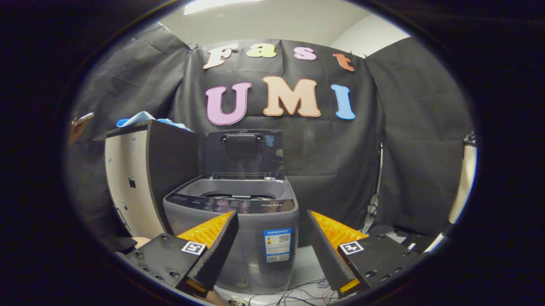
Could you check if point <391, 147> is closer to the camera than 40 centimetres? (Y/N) N
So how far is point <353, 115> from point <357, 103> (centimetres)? 13.0
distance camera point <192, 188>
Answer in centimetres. 40.9
